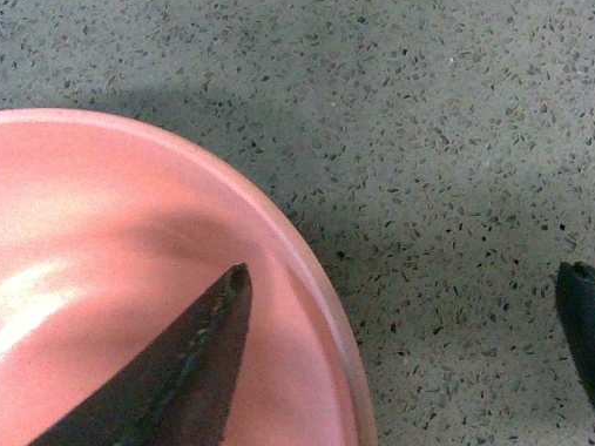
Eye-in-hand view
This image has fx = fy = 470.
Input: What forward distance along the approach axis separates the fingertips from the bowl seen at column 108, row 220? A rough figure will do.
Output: 1 inch from the fingertips.
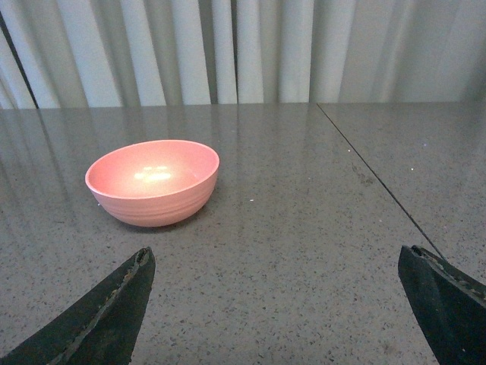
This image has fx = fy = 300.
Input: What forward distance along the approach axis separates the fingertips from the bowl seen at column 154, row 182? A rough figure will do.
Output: 10 inches from the fingertips.
